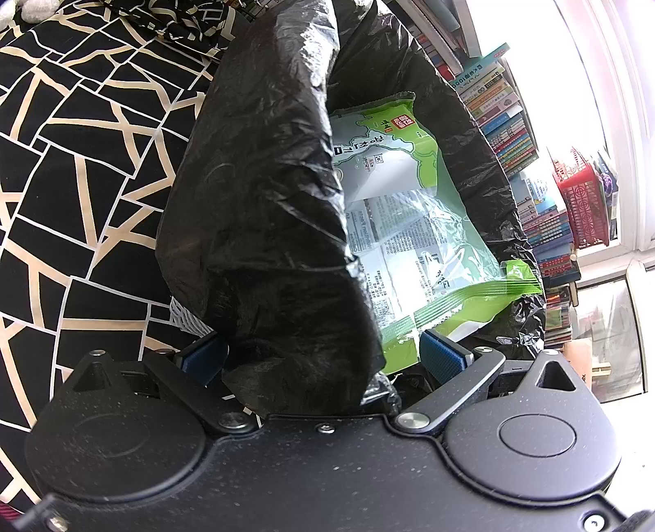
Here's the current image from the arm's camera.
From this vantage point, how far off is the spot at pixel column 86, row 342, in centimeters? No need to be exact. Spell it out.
Seventeen centimetres
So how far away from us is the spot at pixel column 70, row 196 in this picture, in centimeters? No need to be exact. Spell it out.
Eighteen centimetres
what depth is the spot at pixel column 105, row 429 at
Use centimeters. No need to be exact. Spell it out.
Five centimetres
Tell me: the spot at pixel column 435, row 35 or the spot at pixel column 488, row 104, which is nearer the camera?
The spot at pixel column 435, row 35
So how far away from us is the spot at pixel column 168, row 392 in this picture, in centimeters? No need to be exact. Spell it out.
Seven centimetres
